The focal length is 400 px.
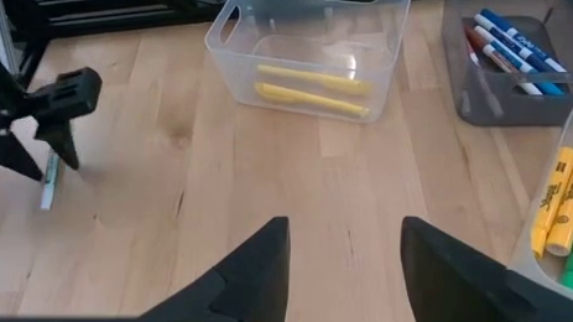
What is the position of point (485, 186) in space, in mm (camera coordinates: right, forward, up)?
(190, 375, -24)

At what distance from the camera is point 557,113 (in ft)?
1.285

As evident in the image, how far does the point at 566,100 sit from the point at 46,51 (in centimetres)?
64.4

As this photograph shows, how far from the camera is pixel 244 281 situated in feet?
0.228

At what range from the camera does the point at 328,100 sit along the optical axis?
1.422ft

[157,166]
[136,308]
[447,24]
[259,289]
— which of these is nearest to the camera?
[259,289]

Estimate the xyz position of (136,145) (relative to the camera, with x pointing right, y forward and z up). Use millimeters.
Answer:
(-166, 457, 17)

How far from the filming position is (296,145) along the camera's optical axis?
0.429 m

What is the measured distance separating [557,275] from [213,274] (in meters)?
0.347

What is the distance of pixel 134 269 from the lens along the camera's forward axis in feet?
1.216

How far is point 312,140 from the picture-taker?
0.431 meters

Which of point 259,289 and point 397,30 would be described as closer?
point 259,289

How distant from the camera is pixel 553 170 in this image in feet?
1.169

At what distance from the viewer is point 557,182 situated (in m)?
0.346

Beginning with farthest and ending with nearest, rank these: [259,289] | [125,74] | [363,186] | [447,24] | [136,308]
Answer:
[125,74]
[447,24]
[363,186]
[136,308]
[259,289]

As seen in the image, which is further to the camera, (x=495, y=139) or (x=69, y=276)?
(x=495, y=139)

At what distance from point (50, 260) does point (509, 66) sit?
1.698 ft

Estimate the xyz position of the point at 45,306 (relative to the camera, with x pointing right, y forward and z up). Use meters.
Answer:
(-0.214, 0.360, -0.129)

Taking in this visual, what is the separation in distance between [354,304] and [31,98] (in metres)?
0.341

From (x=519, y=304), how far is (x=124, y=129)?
1.552ft

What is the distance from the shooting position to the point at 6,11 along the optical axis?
546 mm

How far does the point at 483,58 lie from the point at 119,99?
1.431ft

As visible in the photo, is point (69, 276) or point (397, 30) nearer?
point (69, 276)
